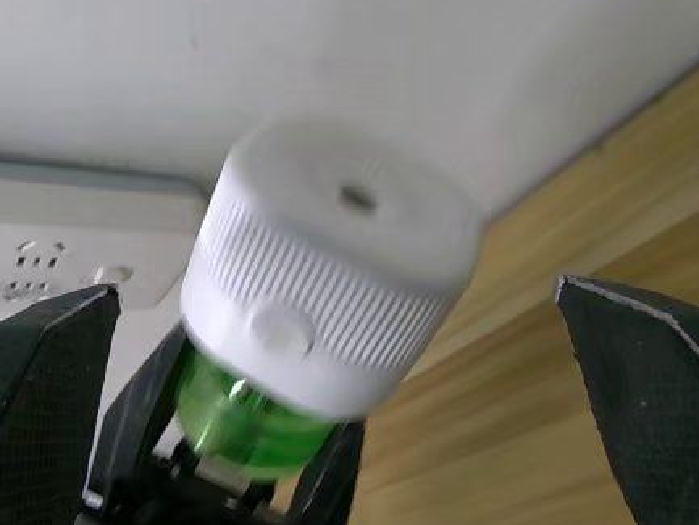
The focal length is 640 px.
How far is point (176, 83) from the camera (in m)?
0.232
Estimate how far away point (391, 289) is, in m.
0.109
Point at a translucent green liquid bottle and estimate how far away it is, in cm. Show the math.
Pixel: (260, 438)
Edges: (177, 390), (308, 462)
Apparent size = √((308 - 177)² + (462 - 390)²) = 149 px
Real size ≈ 3.9 cm
Distance from the camera = focal length · real size / apparent size = 640 · 3.9 / 149 = 16.8 cm
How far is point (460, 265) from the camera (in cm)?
11.5
